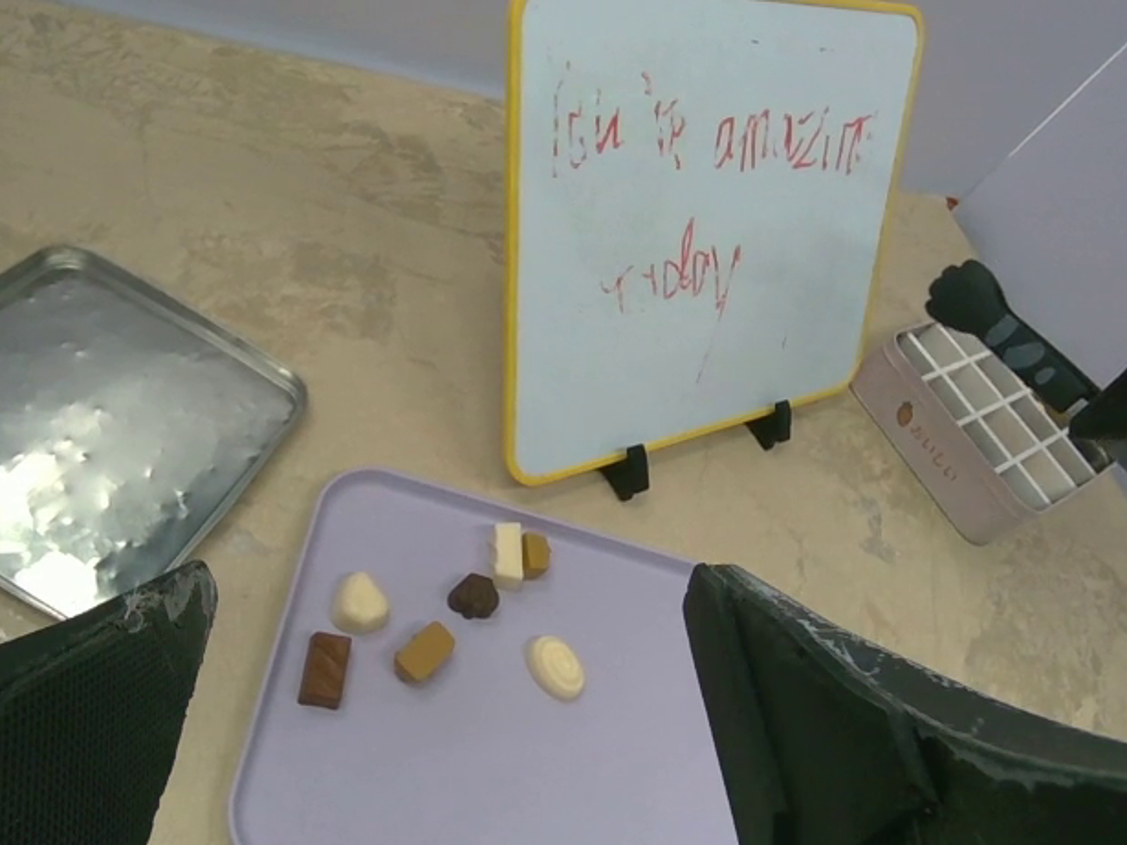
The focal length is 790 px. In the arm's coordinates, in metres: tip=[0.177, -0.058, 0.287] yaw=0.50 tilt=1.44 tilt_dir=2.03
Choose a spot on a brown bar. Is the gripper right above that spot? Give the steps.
Brown bar: pixel (327, 660)
Where the gripper would land: (295, 820)
Gap right in the image ≈ 0.003 m
Gap up in the image ≈ 0.072 m
Image right, in the arm's axes = (cos(yaw), sin(yaw)) = (cos(0.50), sin(0.50)) = (0.878, 0.479)
Image up, in the arm's axes = (-sin(yaw), cos(yaw)) = (-0.479, 0.878)
Move = gap right × image right + gap up × image up = 0.003 × (0.878, 0.479) + 0.072 × (-0.479, 0.878) = (-0.032, 0.065) m
Goal = tip + move = (0.177, -0.058) + (-0.032, 0.065) = (0.145, 0.007) m
Distance to move = √((-0.032)² + 0.065²) = 0.072 m
Lined up (within 0.02 m)? 0.072 ≥ 0.02, so no
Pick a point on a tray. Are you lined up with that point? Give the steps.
Tray: pixel (61, 426)
Where the gripper would land: (295, 820)
Gap right in the image ≈ -0.153 m
Gap up in the image ≈ 0.184 m
Image right, in the arm's axes = (cos(yaw), sin(yaw)) = (cos(0.50), sin(0.50)) = (0.878, 0.479)
Image up, in the arm's axes = (-sin(yaw), cos(yaw)) = (-0.479, 0.878)
Move = gap right × image right + gap up × image up = -0.153 × (0.878, 0.479) + 0.184 × (-0.479, 0.878) = (-0.222, 0.088) m
Goal = tip + move = (0.177, -0.058) + (-0.222, 0.088) = (-0.045, 0.030) m
Distance to move = √((-0.222)² + 0.088²) = 0.239 m
Lined up (within 0.02 m)? 0.239 ≥ 0.02, so no
